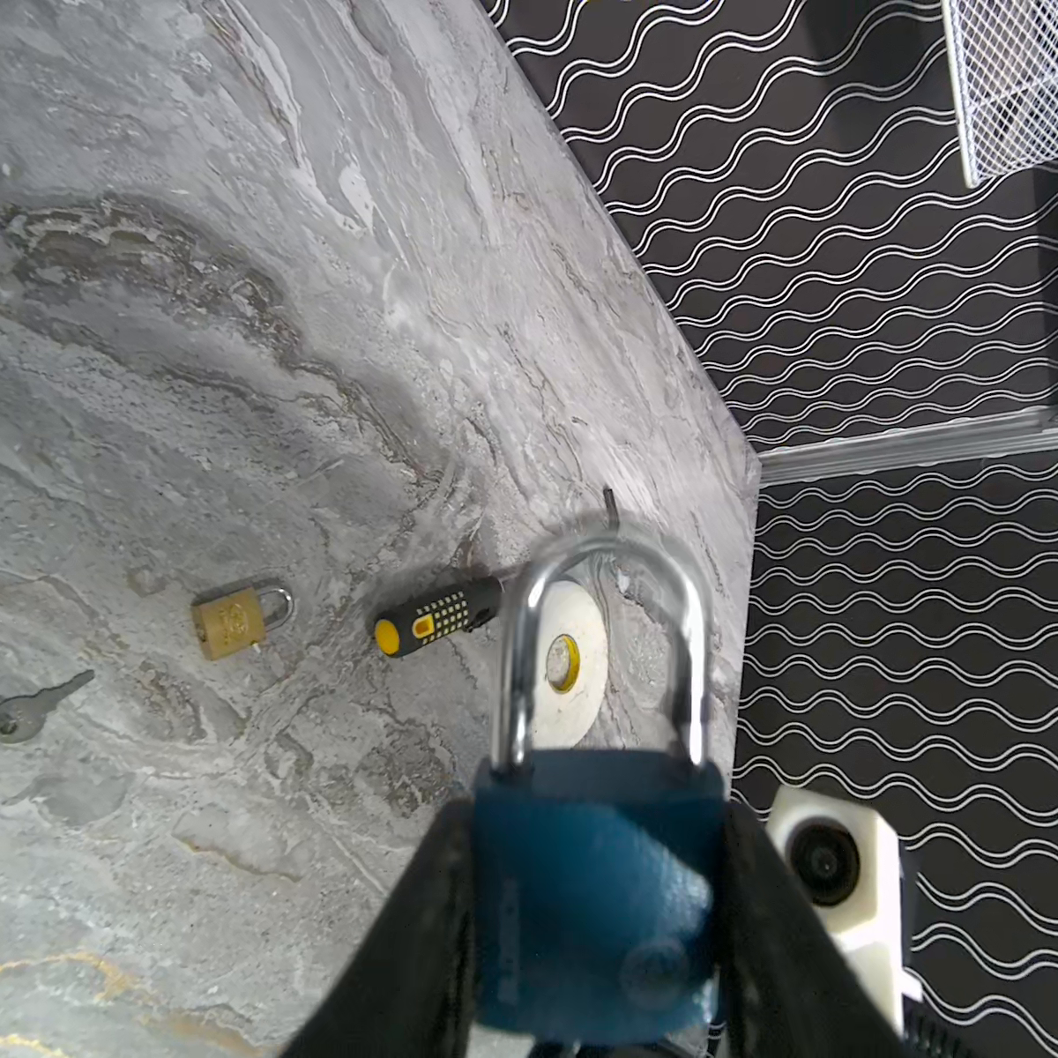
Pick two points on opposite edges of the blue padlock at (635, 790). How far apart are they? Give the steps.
Physical size ≈ 3.5 cm
Opposite edges: (477, 781), (723, 795)
Size in the image = sqrt((723 - 477)^2 + (795 - 781)^2) = 246 px
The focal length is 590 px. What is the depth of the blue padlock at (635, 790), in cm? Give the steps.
Depth = focal length * physical size / size in the image = 590 * 3.5 / 246 = 8.4 cm
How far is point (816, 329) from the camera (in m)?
0.720
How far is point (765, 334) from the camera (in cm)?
74.1
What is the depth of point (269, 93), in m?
0.318
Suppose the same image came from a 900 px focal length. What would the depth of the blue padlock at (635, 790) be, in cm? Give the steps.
Depth = focal length * physical size / size in the image = 900 * 3.5 / 246 = 12.8 cm
